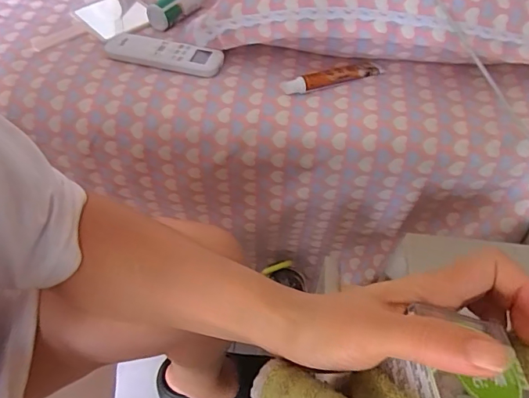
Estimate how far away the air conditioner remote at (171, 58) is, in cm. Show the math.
Endpoints: (105, 43), (222, 65)
True size ≈ 14.2 cm
Size in the image = √((222 - 105)² + (65 - 43)²) = 119 px
Focal length ≈ 440 px
Distance from the camera = focal length · true size / size in the image = 440 · 14.2 / 119 = 52.5 cm
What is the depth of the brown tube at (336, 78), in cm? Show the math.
Endpoints: (282, 89), (376, 66)
True size ≈ 10.9 cm
Size in the image = √((376 - 282)² + (89 - 66)²) = 97 px
Distance from the camera = focal length · true size / size in the image = 440 · 10.9 / 97 = 49.4 cm
